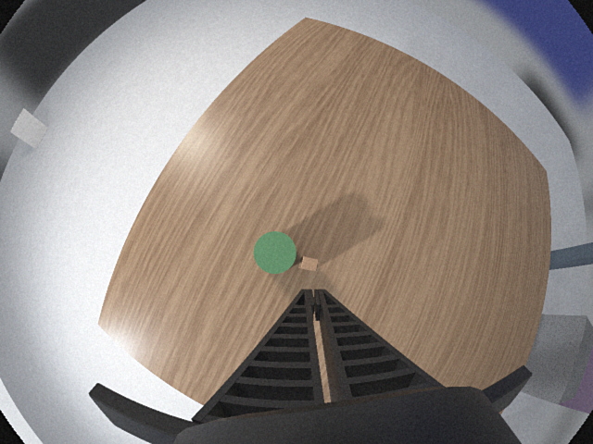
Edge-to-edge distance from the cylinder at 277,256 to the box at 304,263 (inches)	0.4
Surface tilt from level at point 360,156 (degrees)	0
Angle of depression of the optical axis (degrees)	77
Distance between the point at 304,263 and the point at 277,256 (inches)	1.3
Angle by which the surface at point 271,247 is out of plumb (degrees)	90
